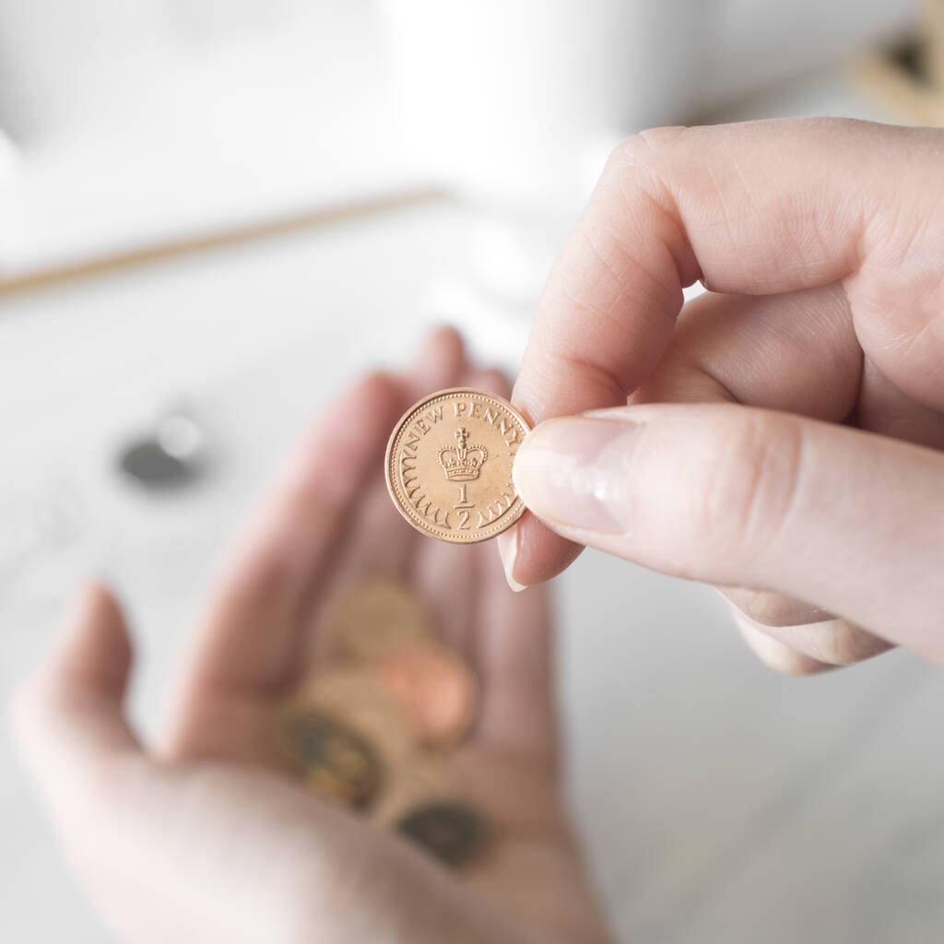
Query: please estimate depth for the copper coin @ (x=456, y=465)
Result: 166 mm.
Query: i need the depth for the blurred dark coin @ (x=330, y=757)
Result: 230 mm.
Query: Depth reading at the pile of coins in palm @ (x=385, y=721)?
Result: 240 mm.
